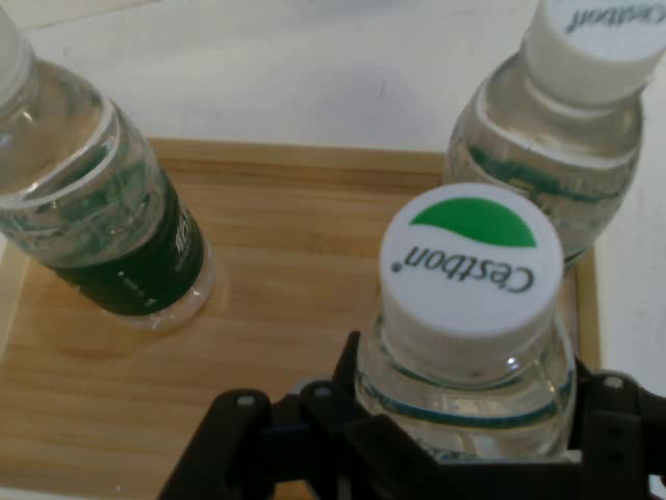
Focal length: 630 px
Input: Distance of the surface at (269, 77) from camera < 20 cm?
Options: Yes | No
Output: No
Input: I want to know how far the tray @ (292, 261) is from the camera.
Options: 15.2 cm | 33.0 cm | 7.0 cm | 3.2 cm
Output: 33.0 cm
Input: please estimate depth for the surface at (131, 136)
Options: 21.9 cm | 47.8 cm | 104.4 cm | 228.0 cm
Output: 21.9 cm
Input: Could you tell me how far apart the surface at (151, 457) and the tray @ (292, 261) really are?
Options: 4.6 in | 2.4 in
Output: 4.6 in
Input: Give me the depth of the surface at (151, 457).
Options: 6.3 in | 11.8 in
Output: 11.8 in
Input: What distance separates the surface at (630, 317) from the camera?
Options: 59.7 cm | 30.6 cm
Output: 30.6 cm
